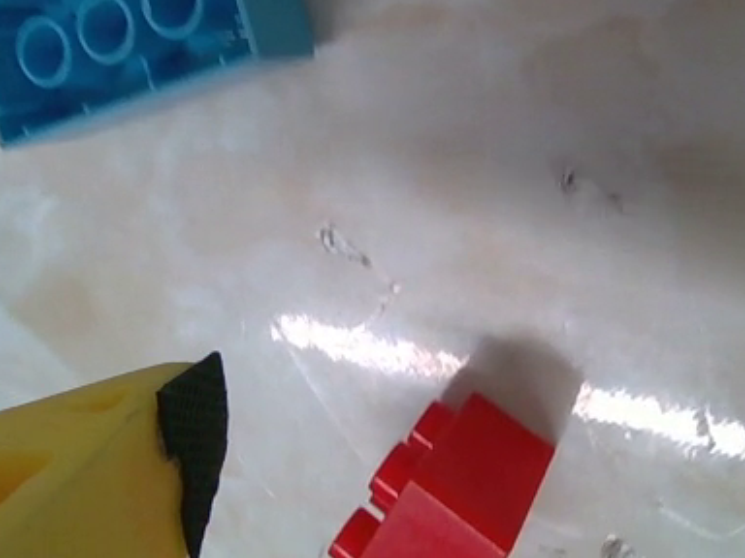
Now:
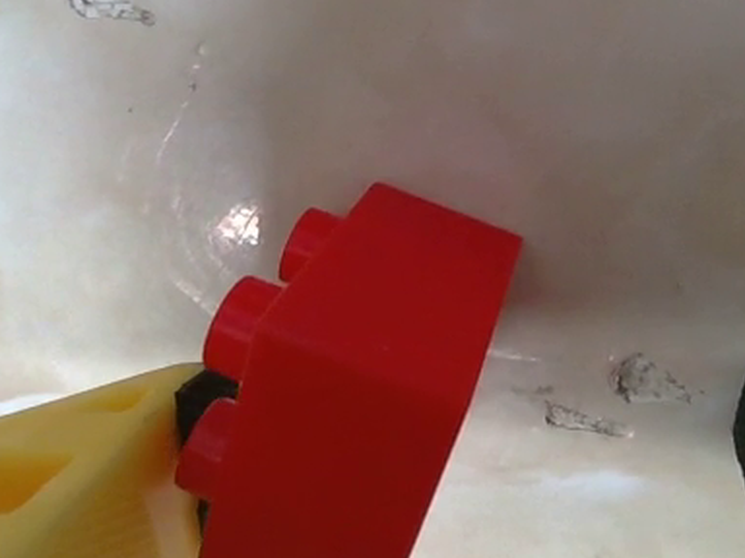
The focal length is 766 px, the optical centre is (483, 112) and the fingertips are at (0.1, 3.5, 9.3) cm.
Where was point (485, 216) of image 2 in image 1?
[535, 427]
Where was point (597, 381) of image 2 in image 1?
[594, 553]
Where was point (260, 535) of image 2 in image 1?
out of view
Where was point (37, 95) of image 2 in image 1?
[284, 288]
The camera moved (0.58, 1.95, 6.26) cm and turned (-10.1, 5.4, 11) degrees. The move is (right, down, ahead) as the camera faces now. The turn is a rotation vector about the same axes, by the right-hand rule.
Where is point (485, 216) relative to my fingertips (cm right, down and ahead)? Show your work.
In image 1: (535, 427)
Lens distortion: small
Without the rotation = (535, 427) rotated by (10.1, -5.4, -11) degrees = (505, 270)
Shift in y = 270 - 216 = 54 px
Pixels from centre = 270 - 112 = 158 px
Depth = (focal length * move down - pixels from centre * move ahead) / shift = (766 * 1.95 - 158 * 6.26) / 54 = (1493.7 - 989.08) / 54 = 504.62 / 54 = 9.3 cm
Right of the camera = (x - centre x) * depth / focal length = (485 - 483) * 9.3 / 766 = 0.0 cm
Down from the camera = (y - centre y) * depth / focal length = (216 - 112) * 9.3 / 766 = 1.3 cm
Offset = (right, down, depth) - fingertips = (0.0, 1.3, 9.3) - (0.1, 3.5, 9.3) = (-0.1, -2.2, 0.0) cm
Between the fingers? no
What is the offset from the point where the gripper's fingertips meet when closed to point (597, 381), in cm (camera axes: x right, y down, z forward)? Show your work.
In image 1: (594, 553)
Lens distortion: small, but there's too little parallax to triangulate reliably
Depth by eye ~ 9.3 cm
Right of the camera = (x - centre x) * depth / focal length = (597 - 483) * 9.3 / 766 = 1.4 cm
Down from the camera = (y - centre y) * depth / focal length = (381 - 112) * 9.3 / 766 = 3.3 cm
Offset = (right, down, depth) - fingertips = (1.4, 3.3, 9.3) - (0.1, 3.5, 9.3) = (1.3, -0.2, 0.0) cm
Between the fingers? yes
